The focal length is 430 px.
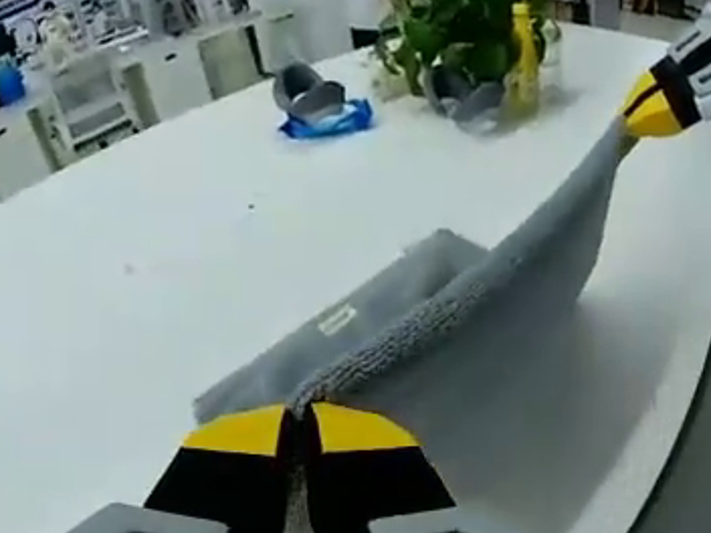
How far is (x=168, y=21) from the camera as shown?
2.799m

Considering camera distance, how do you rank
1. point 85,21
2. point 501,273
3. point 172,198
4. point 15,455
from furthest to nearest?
point 85,21
point 172,198
point 15,455
point 501,273

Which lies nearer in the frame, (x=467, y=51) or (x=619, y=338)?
(x=619, y=338)

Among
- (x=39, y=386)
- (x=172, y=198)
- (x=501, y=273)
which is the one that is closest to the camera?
(x=501, y=273)

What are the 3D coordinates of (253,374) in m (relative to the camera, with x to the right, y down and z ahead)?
(-0.090, 0.099, 0.372)

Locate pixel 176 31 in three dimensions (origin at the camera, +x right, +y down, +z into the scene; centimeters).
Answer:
(-142.7, -187.2, 285.0)

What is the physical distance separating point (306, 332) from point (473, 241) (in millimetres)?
218

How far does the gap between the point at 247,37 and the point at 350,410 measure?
4378 millimetres

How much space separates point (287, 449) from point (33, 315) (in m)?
0.554

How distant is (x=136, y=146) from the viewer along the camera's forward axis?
0.894m

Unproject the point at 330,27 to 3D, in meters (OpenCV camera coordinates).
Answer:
(-0.173, -1.870, 2.990)

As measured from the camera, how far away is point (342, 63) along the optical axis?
1191 millimetres

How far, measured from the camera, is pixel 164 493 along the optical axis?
2.71 inches

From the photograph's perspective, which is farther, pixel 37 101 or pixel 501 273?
pixel 37 101

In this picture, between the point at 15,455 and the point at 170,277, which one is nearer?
the point at 15,455

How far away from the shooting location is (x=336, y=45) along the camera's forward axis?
10.098 feet

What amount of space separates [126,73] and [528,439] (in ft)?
9.241

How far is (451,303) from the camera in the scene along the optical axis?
0.441 feet

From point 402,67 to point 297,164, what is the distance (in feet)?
1.036

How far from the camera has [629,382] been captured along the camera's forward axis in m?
0.307

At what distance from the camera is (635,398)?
29.4 centimetres

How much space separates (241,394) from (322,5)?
3.309m

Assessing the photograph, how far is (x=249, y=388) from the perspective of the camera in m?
0.360
